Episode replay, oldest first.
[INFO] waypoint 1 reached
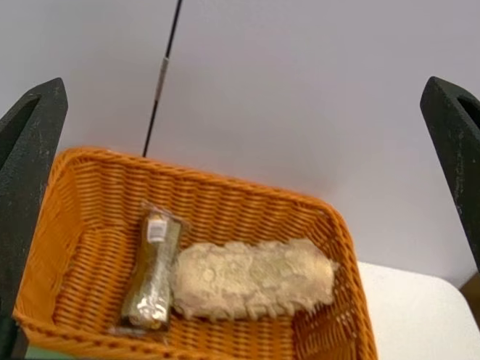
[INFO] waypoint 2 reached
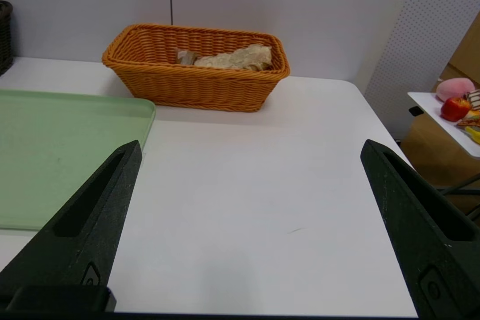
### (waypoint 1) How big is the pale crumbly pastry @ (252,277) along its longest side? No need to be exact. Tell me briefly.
Probably 14 cm.

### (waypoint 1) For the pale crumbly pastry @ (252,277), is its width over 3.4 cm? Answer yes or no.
yes

